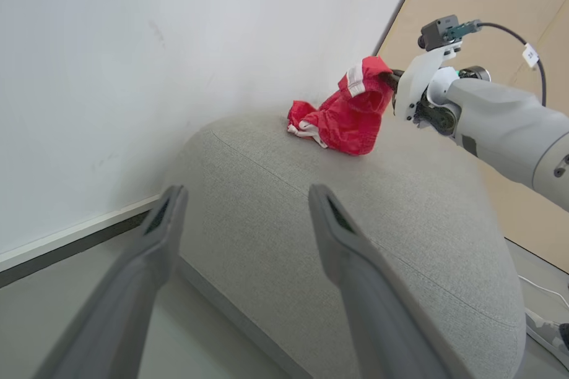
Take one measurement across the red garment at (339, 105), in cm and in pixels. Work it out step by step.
Actual size ≈ 13.2 cm
Edges: (324, 148), (354, 67)
Size in pixels = √((354 - 324)² + (148 - 67)²) = 86 px
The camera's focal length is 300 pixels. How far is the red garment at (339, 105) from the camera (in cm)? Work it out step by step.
Depth = focal length · actual size / size in pixels = 300 · 13.2 / 86 = 46.0 cm
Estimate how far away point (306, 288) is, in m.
0.409
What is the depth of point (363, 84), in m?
0.444
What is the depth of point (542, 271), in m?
1.295
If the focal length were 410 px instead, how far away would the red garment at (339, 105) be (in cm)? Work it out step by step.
Depth = focal length · actual size / size in pixels = 410 · 13.2 / 86 = 62.9 cm
